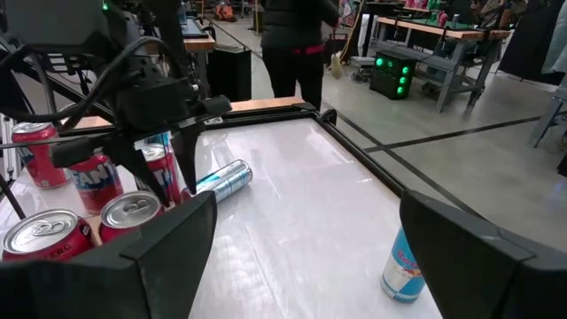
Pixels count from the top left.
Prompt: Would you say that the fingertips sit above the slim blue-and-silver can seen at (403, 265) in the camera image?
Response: yes

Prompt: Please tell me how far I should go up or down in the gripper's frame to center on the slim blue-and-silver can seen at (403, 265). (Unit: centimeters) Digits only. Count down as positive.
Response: 19.3

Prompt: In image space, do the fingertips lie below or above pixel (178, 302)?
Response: above

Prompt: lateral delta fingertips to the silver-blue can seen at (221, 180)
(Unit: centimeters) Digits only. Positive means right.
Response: -12.1

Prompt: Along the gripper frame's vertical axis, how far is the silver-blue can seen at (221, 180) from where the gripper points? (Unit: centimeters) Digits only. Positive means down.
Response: 16.5

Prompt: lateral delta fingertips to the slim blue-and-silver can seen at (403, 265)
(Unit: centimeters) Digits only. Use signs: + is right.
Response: 14.0

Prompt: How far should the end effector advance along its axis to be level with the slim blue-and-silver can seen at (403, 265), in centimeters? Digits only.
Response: 19.1

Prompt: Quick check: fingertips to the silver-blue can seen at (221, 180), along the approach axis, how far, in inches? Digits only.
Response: 15.0

